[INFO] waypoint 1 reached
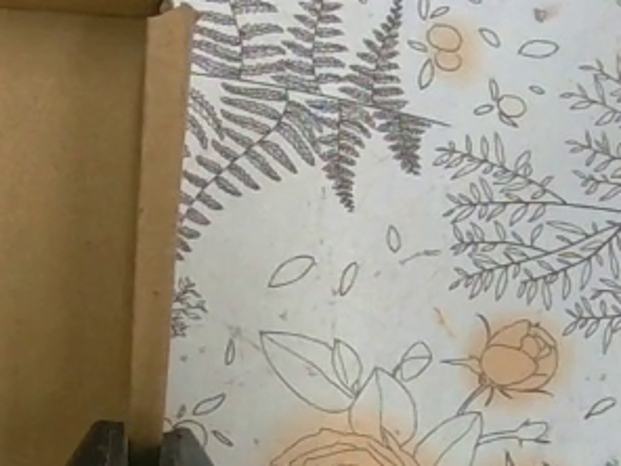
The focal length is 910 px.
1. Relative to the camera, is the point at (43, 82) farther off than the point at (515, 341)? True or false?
False
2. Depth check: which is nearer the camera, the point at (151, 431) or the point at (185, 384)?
The point at (151, 431)
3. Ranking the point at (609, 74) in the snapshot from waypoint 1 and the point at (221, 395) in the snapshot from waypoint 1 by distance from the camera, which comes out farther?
The point at (609, 74) in the snapshot from waypoint 1
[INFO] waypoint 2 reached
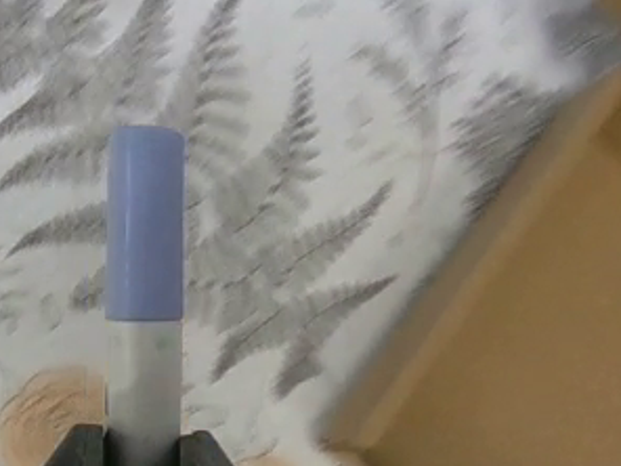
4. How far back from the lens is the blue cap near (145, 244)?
139 mm
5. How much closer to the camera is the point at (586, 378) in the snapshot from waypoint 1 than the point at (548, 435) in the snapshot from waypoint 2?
55 mm
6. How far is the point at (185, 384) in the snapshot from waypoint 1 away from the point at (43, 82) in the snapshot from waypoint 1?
77 mm
